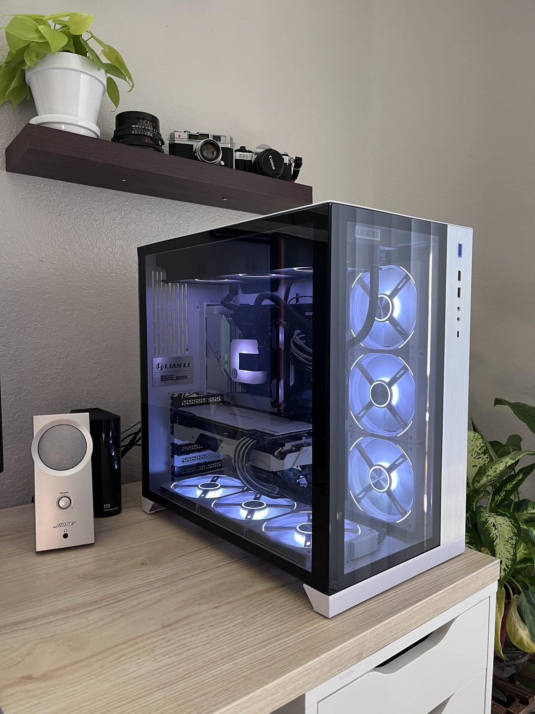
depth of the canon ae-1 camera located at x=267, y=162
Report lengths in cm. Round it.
131 centimeters, roughly.
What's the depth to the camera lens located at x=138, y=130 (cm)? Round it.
115 centimeters or so.
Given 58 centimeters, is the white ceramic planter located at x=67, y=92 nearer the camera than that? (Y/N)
N
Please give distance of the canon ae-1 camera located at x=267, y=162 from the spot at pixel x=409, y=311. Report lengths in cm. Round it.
It's about 55 centimeters.
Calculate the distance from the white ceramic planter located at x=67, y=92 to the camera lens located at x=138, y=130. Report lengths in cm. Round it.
My estimate is 13 centimeters.
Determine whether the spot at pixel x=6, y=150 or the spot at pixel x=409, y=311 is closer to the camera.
The spot at pixel x=409, y=311, by the look of it.
